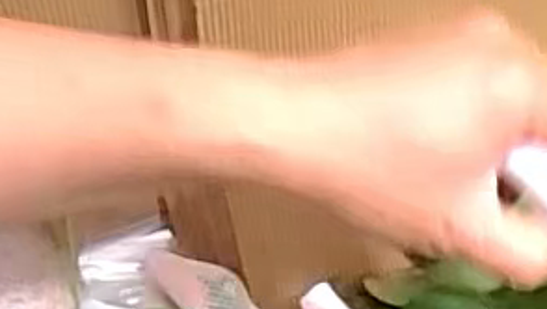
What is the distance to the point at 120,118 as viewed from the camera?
0.329 m

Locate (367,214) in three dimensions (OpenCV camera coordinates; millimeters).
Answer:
(30, 19, 331)

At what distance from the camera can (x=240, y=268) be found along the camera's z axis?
57.5 centimetres

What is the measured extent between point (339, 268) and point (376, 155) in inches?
10.01

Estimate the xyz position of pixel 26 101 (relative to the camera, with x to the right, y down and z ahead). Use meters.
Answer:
(-0.081, -0.017, 0.334)

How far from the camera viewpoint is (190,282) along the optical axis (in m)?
0.574

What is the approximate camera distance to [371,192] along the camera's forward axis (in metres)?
0.325

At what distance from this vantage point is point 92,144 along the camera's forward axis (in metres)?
0.335

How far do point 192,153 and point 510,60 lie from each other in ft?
0.339

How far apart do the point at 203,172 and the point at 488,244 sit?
92mm

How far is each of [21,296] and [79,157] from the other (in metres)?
0.270

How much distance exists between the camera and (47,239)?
23.58 inches

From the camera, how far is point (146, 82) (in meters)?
0.329

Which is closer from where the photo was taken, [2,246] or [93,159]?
[93,159]

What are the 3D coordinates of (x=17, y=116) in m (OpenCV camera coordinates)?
(-0.084, -0.013, 0.335)

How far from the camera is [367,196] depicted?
326mm

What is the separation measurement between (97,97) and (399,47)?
3.90 inches

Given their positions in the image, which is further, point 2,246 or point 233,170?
point 2,246

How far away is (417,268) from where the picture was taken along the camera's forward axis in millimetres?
612

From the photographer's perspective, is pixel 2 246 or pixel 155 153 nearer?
pixel 155 153
